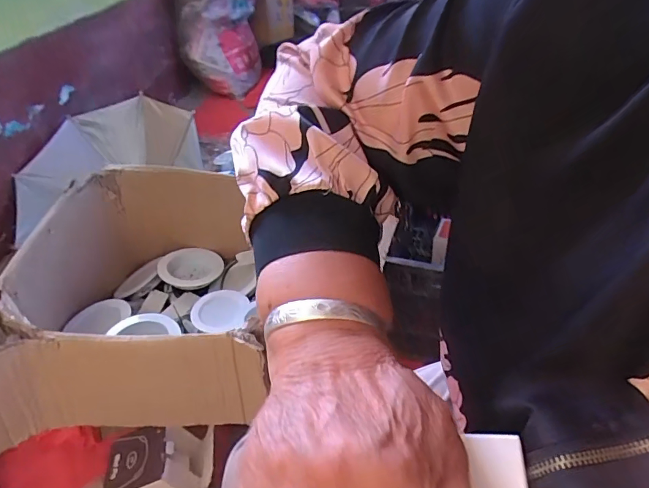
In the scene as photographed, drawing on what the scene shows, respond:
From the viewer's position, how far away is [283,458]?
163mm

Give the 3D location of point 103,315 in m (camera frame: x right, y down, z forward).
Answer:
(-0.438, 0.141, 0.894)

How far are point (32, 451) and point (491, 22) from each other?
1015 mm

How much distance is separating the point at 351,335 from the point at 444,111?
0.418 feet

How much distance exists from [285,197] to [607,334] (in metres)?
0.17

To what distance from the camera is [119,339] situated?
628mm

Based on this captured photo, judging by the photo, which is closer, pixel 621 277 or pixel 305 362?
pixel 621 277

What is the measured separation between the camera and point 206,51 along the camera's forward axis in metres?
2.36

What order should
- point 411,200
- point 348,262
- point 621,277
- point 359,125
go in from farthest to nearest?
point 411,200, point 359,125, point 348,262, point 621,277

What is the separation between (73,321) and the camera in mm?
904

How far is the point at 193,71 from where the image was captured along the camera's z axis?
2421mm

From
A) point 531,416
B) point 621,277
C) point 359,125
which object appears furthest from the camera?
point 359,125

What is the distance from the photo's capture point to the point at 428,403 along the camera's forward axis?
17.9 cm

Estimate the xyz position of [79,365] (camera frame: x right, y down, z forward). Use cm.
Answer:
(-31.5, 15.6, 58.3)

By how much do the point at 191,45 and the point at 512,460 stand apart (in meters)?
2.56

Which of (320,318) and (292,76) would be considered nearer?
(320,318)

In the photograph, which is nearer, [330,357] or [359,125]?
[330,357]

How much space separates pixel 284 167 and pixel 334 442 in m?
0.15

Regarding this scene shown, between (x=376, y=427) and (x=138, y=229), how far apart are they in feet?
3.10

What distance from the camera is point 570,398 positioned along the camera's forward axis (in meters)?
0.20

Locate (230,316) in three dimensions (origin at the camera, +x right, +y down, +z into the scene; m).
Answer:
(-0.183, 0.141, 0.881)

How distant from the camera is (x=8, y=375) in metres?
0.62

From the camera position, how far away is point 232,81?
2.55m
